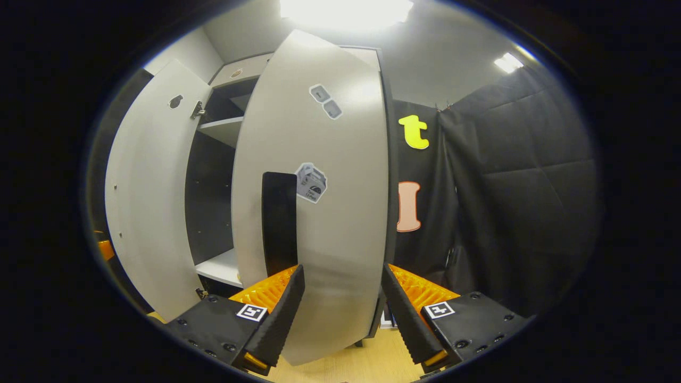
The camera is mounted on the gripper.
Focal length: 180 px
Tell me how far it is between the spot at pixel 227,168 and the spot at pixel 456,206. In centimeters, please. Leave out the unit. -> 117.2
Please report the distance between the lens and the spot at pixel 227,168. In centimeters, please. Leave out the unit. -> 49.0
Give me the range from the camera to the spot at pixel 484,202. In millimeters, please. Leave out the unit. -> 623
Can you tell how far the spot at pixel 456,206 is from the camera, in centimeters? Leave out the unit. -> 85.9
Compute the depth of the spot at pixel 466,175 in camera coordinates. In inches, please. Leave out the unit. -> 29.9
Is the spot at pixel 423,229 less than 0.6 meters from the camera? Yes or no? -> no
